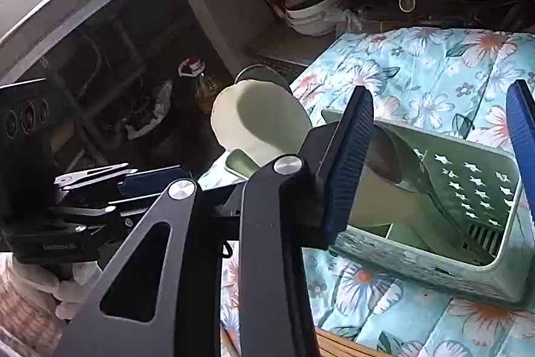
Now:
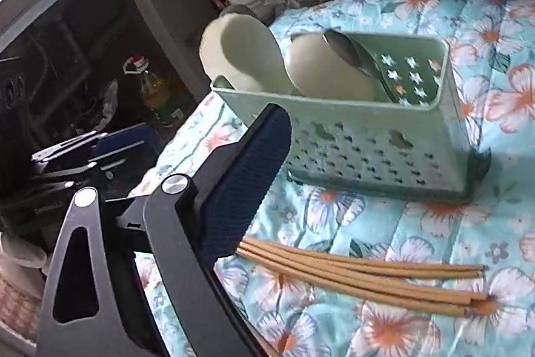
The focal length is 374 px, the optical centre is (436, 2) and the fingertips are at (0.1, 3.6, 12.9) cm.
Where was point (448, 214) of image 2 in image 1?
[496, 320]
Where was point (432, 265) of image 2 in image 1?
out of view
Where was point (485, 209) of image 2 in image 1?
out of view
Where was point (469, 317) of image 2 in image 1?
out of view
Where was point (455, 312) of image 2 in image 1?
out of view
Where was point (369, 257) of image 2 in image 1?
[399, 355]
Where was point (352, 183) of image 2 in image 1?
[391, 269]
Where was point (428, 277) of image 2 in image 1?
out of view
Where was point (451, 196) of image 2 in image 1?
[503, 302]
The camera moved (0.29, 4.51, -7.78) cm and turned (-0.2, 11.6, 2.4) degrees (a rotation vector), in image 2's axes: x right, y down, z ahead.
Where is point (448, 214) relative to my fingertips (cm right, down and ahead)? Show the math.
Same point in image 1: (496, 320)
Lens distortion: too large to triangulate
Estimated depth ~ 27.0 cm
Right of the camera ~ 1.0 cm
Down from the camera ~ 17.4 cm
From the fingertips = (right, down, depth) - fingertips = (1.0, 17.4, 27.0) - (0.1, 3.6, 12.9) = (0.9, 13.8, 14.1) cm
Is that point where the fingertips would close? no
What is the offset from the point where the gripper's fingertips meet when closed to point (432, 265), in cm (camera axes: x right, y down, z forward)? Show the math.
Same point in image 1: out of view, so can't triangulate
Estimated depth ~ 23.0 cm
Right of the camera ~ -0.3 cm
Down from the camera ~ 19.7 cm
From the fingertips = (right, down, depth) - fingertips = (-0.3, 19.7, 23.0) - (0.1, 3.6, 12.9) = (-0.4, 16.1, 10.1) cm
Is that point where the fingertips would close? no
